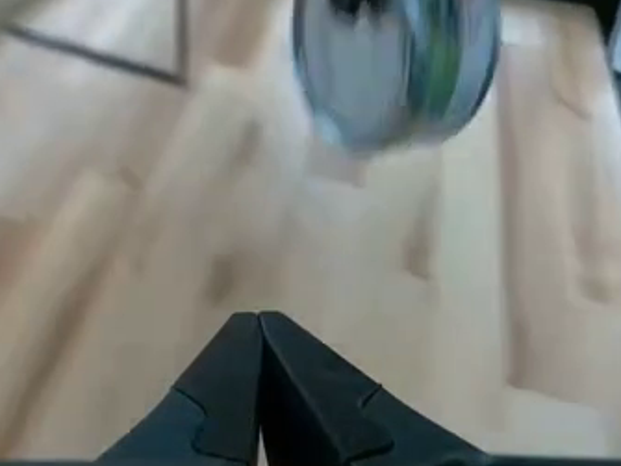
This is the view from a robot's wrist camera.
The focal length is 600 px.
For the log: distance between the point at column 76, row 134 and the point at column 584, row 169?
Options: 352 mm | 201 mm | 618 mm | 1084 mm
352 mm
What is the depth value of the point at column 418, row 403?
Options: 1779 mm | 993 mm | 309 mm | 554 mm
309 mm
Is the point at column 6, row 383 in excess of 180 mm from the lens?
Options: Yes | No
Yes
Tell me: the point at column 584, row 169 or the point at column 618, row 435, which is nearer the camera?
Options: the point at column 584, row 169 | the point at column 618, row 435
the point at column 618, row 435
